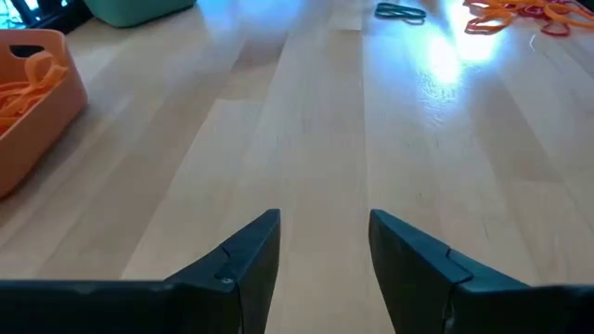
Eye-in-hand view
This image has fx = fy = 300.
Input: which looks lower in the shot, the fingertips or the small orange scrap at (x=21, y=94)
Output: the fingertips
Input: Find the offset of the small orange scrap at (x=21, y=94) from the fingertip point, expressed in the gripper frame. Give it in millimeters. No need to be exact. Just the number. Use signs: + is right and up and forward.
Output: -228, +32, +142
